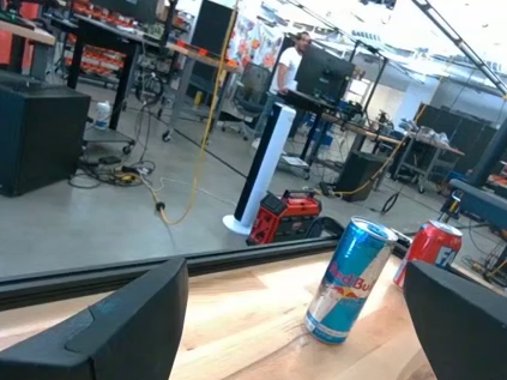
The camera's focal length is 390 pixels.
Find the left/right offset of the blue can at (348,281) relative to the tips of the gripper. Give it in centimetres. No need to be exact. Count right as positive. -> 8
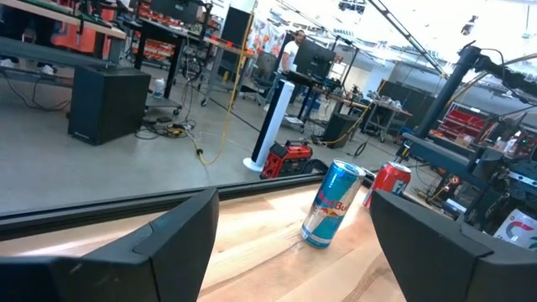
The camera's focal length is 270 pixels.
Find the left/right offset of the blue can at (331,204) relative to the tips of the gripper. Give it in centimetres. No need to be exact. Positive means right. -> 8
